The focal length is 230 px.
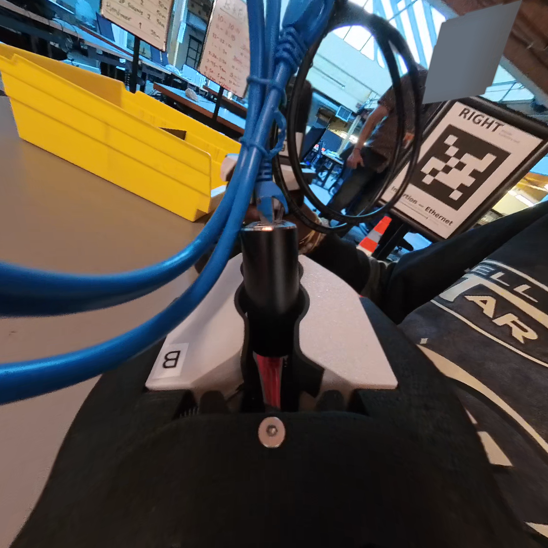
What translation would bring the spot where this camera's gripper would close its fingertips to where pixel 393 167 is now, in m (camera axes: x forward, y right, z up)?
(0.026, 0.088, 0.069)

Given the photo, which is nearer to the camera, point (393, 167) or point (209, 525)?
point (209, 525)

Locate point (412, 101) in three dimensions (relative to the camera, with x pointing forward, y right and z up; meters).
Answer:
(1.588, 0.959, 1.190)

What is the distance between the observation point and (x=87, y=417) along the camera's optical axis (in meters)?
0.06

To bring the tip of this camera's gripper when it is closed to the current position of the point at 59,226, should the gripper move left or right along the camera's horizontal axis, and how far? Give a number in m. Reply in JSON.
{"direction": "left", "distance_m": 0.209}

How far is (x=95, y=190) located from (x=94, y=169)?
0.05 m

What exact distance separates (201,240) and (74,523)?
0.06m

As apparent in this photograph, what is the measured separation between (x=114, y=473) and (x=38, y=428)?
116mm

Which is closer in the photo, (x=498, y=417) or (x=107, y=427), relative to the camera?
(x=107, y=427)

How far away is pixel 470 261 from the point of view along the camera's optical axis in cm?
27.7

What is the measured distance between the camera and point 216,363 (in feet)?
0.22

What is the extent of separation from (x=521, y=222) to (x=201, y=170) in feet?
1.24

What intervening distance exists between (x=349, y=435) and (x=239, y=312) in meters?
0.05

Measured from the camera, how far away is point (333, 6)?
79 mm

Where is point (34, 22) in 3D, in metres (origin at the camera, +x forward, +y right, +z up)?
(1.730, -1.803, 1.896)

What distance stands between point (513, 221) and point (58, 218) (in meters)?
0.49

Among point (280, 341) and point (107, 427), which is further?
point (280, 341)

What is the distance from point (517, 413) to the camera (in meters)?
0.15

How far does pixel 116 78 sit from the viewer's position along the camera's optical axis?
320.1cm

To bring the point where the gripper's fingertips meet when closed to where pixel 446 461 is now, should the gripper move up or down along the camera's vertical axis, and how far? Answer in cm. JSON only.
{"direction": "down", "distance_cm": 4.9}

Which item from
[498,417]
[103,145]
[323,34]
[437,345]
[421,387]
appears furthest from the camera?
[103,145]

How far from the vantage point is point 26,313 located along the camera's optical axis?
0.04 m

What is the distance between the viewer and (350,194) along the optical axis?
7.886 ft

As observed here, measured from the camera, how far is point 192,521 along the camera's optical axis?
0.126 ft

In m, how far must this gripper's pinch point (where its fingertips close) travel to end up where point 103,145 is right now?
0.32

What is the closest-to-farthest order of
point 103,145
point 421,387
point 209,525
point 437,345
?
point 209,525 → point 421,387 → point 437,345 → point 103,145

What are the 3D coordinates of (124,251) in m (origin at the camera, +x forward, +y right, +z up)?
(0.235, -0.152, 0.023)
